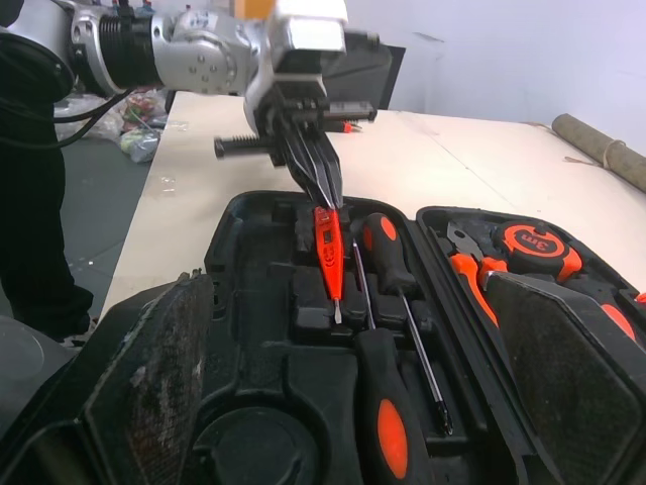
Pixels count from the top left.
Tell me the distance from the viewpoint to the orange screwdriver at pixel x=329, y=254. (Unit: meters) Roughly 0.25m.
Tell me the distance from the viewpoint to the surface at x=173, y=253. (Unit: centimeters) Roughly 29cm.
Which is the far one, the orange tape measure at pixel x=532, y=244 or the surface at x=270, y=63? The orange tape measure at pixel x=532, y=244.
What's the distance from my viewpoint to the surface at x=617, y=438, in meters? Roughly 0.06m.
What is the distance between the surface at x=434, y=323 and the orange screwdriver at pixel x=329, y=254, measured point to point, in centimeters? Roughly 8cm.
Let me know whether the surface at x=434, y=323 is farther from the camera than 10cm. Yes.
